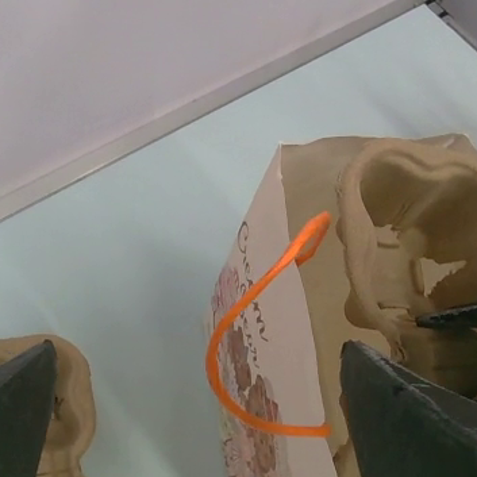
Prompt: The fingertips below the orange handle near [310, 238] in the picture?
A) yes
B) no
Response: A) yes

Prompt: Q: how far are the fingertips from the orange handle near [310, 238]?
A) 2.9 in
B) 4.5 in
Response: B) 4.5 in

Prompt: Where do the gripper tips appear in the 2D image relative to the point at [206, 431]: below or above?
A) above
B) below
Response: A) above

